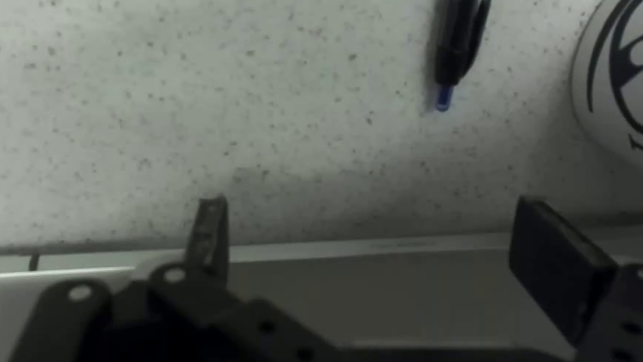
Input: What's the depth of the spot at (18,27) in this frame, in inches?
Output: Looks like 5.9 in.
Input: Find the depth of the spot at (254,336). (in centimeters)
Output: Close to 9.0 cm.
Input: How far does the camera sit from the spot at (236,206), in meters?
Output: Roughly 0.198 m from the viewpoint.
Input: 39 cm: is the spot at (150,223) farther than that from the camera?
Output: No
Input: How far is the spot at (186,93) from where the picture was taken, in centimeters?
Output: Approximately 17.3 cm.
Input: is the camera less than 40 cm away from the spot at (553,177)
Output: Yes
